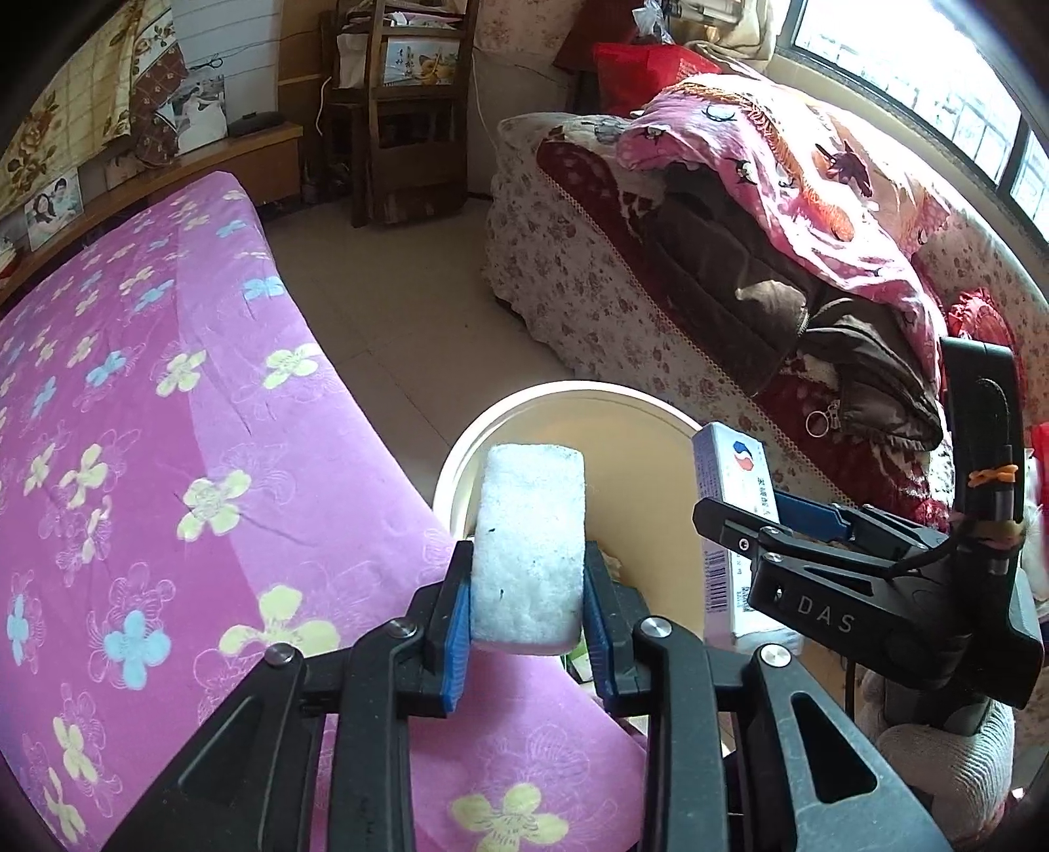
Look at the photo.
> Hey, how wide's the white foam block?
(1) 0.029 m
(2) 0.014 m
1
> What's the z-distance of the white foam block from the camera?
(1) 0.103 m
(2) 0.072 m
1
